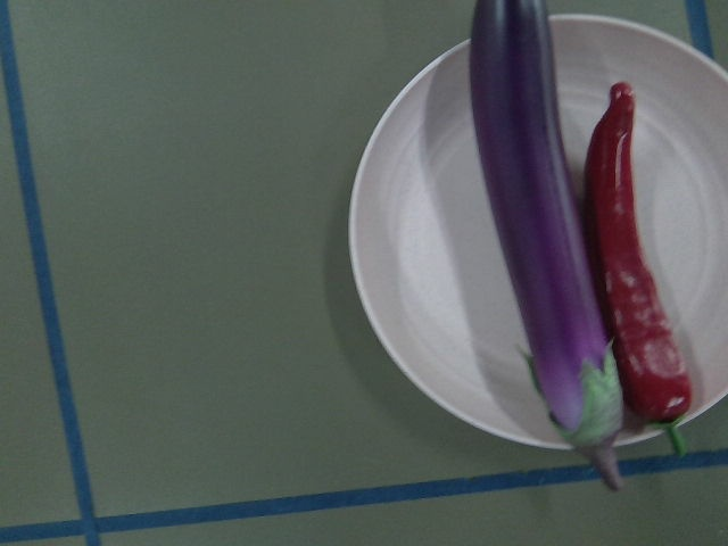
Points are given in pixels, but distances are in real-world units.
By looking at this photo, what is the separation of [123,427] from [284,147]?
199mm

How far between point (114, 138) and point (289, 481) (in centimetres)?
23.4

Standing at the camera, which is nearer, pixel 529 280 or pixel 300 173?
pixel 529 280

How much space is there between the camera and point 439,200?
30.0 centimetres

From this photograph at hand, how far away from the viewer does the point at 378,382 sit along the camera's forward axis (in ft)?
1.03

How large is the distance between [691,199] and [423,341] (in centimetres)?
16.7

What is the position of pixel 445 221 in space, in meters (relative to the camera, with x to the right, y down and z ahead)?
(0.046, -0.031, 0.301)

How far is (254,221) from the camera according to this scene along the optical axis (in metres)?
0.32

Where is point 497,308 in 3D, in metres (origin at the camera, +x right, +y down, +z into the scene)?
(0.076, 0.019, 0.301)

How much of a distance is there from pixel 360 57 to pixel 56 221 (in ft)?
0.69

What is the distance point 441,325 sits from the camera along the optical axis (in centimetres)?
30.1

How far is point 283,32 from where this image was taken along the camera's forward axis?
0.31 meters

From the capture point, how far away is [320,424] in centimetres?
31.8

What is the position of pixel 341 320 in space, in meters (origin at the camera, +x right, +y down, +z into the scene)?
(-0.013, 0.026, 0.314)

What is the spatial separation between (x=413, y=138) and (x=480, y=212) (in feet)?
0.18

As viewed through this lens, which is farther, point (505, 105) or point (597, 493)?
point (597, 493)

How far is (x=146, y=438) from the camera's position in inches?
12.85

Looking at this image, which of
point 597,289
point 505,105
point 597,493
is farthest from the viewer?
point 597,493

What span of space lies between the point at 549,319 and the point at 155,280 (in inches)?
8.96

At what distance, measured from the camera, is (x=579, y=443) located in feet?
0.86

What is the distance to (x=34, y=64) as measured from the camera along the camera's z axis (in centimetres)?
32.2

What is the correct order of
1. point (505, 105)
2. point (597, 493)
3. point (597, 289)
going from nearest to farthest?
point (505, 105)
point (597, 289)
point (597, 493)

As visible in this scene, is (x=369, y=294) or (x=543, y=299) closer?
(x=543, y=299)
